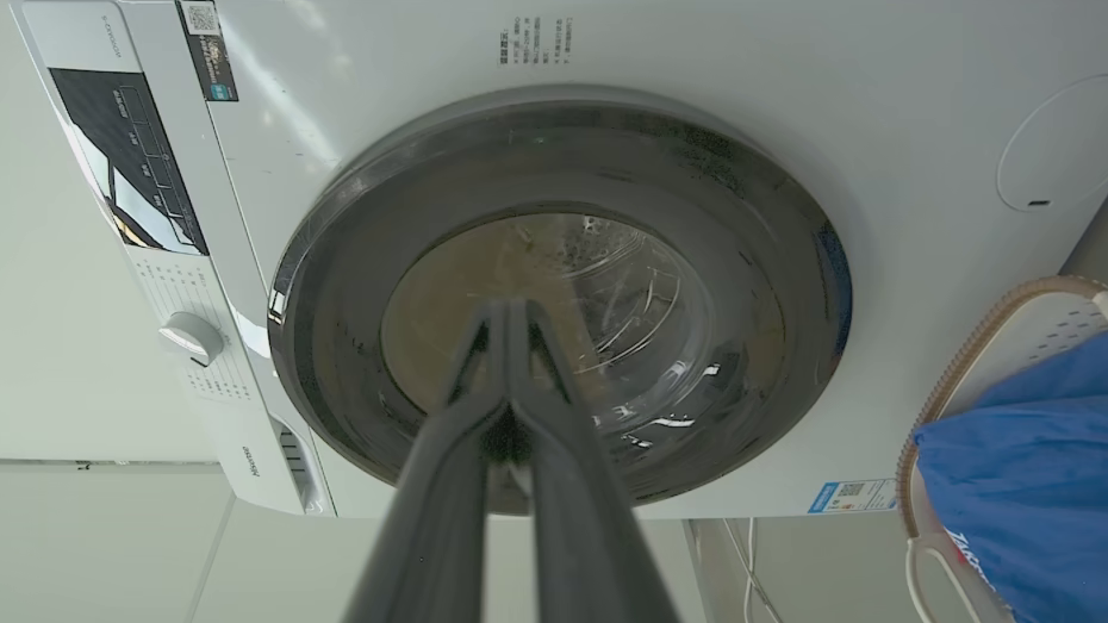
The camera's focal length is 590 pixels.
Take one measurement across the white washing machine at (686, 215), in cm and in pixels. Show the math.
Physical size ≈ 81.1 cm
Edge pixels: (105, 215), (1093, 215)
Size in pixels = 1093 - 105 = 988 px
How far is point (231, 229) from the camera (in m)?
0.47
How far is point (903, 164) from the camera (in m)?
0.43
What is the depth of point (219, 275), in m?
0.51
